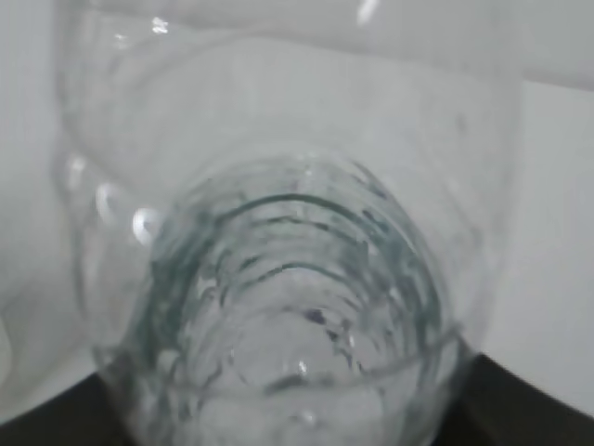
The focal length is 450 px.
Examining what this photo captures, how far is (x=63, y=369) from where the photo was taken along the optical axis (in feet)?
0.785

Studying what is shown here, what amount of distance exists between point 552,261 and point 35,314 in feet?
1.009

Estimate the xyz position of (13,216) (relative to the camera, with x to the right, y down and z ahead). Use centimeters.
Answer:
(-19.7, 0.6, 31.7)

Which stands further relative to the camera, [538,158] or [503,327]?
[538,158]

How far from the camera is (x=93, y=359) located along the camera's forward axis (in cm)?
24.1

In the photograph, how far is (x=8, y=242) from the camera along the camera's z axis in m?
0.301

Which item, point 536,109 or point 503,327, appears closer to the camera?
point 503,327

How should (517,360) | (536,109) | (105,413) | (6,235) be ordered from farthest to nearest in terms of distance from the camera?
(536,109) > (6,235) > (517,360) > (105,413)

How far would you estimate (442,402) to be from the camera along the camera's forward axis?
0.254ft

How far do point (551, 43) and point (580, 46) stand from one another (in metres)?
0.023

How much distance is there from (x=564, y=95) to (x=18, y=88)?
498 millimetres

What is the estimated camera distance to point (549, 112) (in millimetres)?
388

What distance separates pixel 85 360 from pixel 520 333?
23.3cm

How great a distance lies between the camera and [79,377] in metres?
0.236

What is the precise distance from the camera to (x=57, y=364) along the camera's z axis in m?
0.241

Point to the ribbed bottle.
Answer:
(289, 280)

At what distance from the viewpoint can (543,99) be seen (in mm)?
402

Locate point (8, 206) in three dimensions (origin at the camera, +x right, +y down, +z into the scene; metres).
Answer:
(-0.205, 0.000, 0.324)
